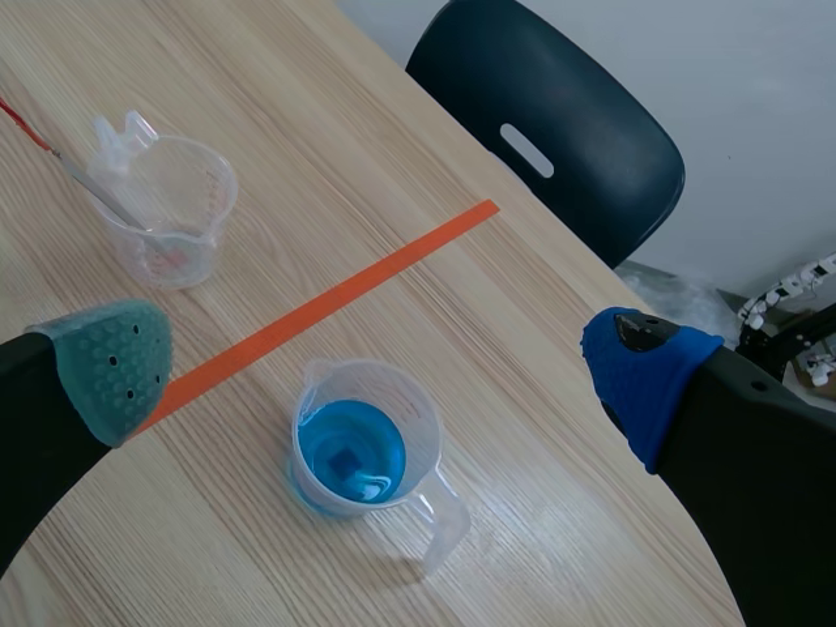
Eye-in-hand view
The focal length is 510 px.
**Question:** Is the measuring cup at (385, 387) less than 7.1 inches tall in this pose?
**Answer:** yes

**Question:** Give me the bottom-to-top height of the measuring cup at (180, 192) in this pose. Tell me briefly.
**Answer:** It stands 3.4 inches high.

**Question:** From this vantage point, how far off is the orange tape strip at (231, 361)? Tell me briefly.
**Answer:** 15.4 inches, roughly.

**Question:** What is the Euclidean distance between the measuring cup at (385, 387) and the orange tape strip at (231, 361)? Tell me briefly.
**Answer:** 5.1 inches

